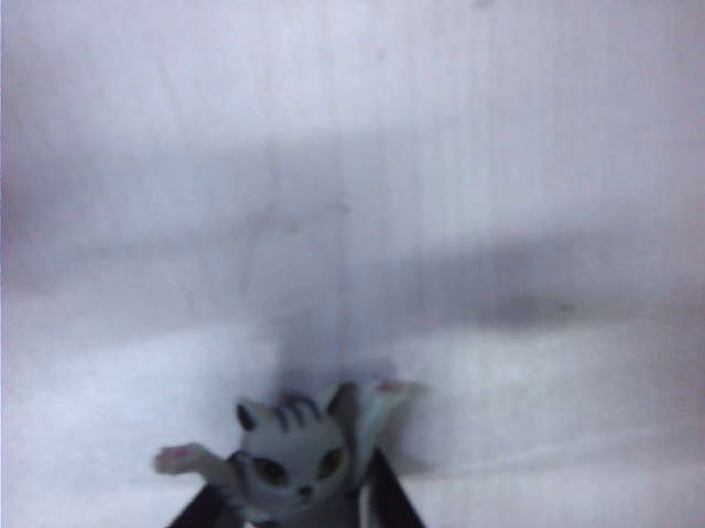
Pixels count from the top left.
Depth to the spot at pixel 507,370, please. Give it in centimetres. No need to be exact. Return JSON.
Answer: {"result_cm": 10}
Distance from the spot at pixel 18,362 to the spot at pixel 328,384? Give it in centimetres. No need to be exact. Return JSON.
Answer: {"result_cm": 6}
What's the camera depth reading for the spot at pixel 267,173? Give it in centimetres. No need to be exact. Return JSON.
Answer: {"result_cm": 9}
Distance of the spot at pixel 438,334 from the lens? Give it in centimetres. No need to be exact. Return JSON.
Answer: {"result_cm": 10}
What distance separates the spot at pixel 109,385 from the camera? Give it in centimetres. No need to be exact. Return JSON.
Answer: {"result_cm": 10}
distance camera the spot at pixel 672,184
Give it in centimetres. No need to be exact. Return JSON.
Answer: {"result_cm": 9}
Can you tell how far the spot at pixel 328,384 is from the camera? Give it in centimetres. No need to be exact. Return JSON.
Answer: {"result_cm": 10}
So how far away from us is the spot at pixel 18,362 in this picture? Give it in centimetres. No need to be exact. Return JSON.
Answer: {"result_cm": 9}
